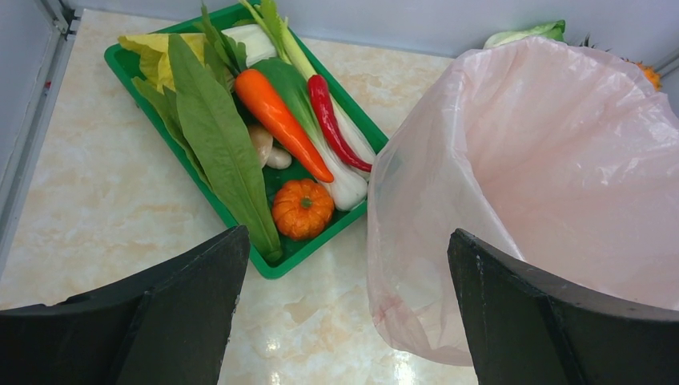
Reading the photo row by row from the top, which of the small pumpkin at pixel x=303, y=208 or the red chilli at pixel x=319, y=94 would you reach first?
the red chilli
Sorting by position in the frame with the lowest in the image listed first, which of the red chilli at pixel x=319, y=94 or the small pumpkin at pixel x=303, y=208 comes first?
the small pumpkin
